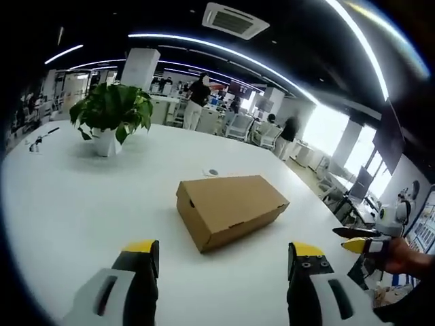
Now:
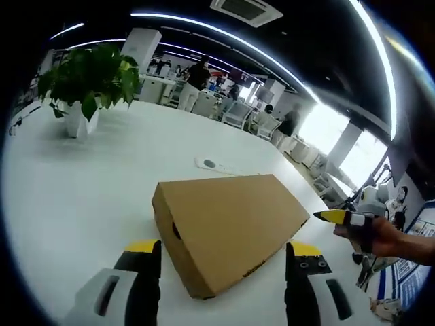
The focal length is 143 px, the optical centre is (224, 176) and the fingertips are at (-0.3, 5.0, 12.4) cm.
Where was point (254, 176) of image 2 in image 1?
[246, 176]
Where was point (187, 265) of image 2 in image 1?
[198, 225]
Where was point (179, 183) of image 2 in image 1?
[195, 181]
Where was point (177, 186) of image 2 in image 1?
[193, 183]
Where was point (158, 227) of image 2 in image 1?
[179, 211]
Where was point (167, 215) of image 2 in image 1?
[186, 198]
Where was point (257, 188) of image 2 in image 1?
[245, 183]
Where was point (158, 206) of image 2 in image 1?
[180, 195]
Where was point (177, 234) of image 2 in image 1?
[192, 205]
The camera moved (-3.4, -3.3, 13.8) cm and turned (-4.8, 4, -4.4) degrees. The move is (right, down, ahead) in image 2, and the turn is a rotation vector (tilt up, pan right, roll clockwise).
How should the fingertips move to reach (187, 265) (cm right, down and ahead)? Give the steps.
Same point in image 1: (198, 225)
Lens distortion: too large to triangulate
Depth by eye ≈ 13.6 cm
Right of the camera ≈ -4.2 cm
Down from the camera ≈ 10.0 cm
From the fingertips = (right, down, depth) - fingertips = (-4.2, 10.0, 13.6) - (-0.3, 5.0, 12.4) = (-3.9, 5.0, 1.2) cm
Between the fingers? no
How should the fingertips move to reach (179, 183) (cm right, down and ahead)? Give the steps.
Same point in image 1: (195, 181)
Lens distortion: small
Without the rotation = (195, 181) rotated by (4.8, -4, 4.4) degrees = (185, 166)
Parallax in y = 166 - 183 = -17 px
Pixels from centre = 166 - 176 = -10 px
Depth = (focal length · move down - pixels from centre · move ahead) / parallax = (143 · (-3.3) - (-10) · 13.8) / (-17) = (-471.9 - (-138)) / (-17) = -333.9 / (-17) = 19.6 cm
Right of the camera = (x - centre x) · depth / focal length = (179 - 224) · 19.6 / 143 = -6.2 cm
Down from the camera = (y - centre y) · depth / focal length = (183 - 176) · 19.6 / 143 = 1.0 cm
From the fingertips = (right, down, depth) - fingertips = (-6.2, 1.0, 19.6) - (-0.3, 5.0, 12.4) = (-5.9, -4.0, 7.2) cm
Between the fingers? no
